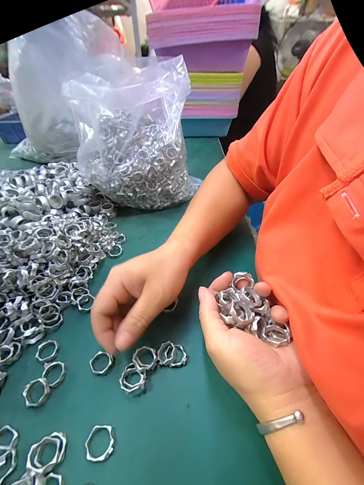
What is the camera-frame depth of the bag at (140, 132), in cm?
38.6
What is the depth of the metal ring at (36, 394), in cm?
19.2
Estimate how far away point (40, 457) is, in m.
0.16
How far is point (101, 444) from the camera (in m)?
0.17
